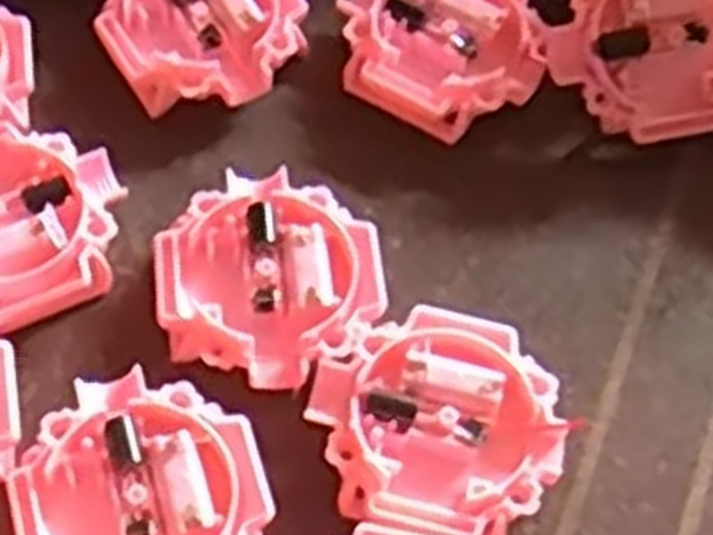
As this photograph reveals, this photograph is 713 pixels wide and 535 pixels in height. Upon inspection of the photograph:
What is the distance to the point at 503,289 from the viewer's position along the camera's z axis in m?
0.307

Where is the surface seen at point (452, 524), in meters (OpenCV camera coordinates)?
(0.020, 0.054, 0.259)

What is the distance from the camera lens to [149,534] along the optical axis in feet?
0.825

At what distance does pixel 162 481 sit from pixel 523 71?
149 millimetres

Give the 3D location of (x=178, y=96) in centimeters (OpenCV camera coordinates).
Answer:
(-4.6, -4.4, 31.7)

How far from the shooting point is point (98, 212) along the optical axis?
0.951 feet

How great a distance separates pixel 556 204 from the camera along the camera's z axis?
1.050 ft

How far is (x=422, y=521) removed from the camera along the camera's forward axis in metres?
0.259

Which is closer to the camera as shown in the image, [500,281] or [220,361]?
[220,361]

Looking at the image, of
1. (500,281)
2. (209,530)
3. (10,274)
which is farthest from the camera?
(500,281)

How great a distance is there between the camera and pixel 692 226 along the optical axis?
32.0 cm

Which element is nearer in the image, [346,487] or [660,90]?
[346,487]

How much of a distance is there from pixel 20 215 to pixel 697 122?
0.174 metres

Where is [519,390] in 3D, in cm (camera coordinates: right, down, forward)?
(3.6, 2.7, 27.5)

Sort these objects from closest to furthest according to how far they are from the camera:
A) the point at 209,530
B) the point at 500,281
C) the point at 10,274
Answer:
the point at 209,530 < the point at 10,274 < the point at 500,281

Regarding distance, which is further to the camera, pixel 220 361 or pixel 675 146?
pixel 675 146

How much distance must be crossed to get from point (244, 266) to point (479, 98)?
0.079m

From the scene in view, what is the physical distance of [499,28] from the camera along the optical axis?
332 millimetres

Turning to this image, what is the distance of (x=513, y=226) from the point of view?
316 mm

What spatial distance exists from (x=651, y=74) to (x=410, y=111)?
62 mm

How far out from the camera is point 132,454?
0.848 ft

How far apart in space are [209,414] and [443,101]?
0.348 feet

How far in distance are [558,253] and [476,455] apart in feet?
0.217
